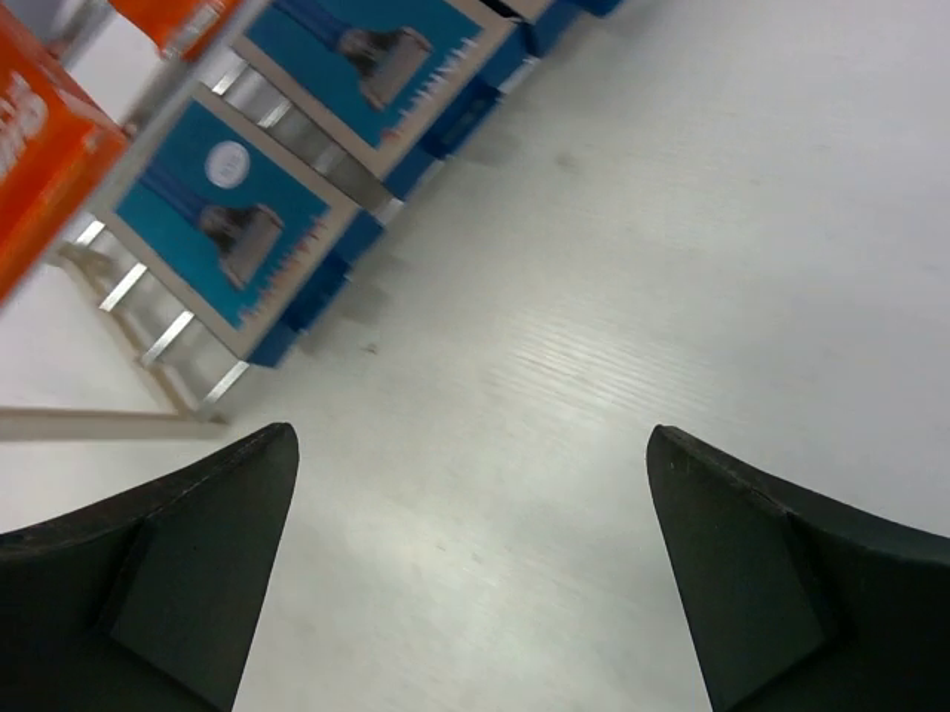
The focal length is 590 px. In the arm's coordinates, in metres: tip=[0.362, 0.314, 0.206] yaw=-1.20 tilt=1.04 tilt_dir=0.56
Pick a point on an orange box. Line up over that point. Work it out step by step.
Orange box: pixel (61, 144)
Spot straight below the gripper: (569, 434)
Error right in the image ≈ -0.130 m
Error up in the image ≈ 0.089 m
Image right, in the arm's axes = (cos(yaw), sin(yaw)) = (cos(-1.20), sin(-1.20)) = (0.362, -0.932)
Image up, in the arm's axes = (-sin(yaw), cos(yaw)) = (0.932, 0.362)
Move = error right * image right + error up * image up = -0.130 * (0.362, -0.932) + 0.089 * (0.932, 0.362) = (0.036, 0.153) m
Target = tip + move = (0.362, 0.314) + (0.036, 0.153) = (0.398, 0.467) m
Distance to move = sqrt(0.036^2 + 0.153^2) = 0.157 m
Lined up before the move (within 0.02 m)? 0.157 >= 0.02, so no
